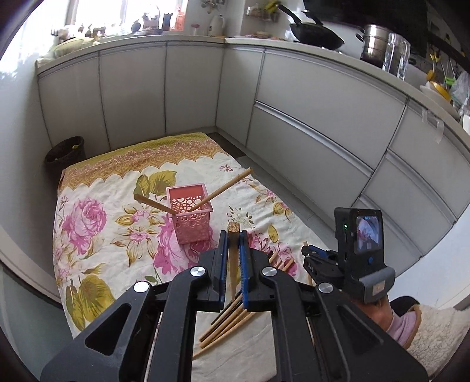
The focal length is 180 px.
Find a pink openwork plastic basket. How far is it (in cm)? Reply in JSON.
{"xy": [191, 226], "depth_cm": 33.1}
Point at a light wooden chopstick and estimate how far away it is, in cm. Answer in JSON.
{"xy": [213, 195], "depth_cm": 31.0}
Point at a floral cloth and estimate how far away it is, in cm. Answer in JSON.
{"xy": [111, 241], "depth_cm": 32.4}
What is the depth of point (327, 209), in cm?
79.7
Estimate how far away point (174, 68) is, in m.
0.876
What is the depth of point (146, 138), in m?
1.083
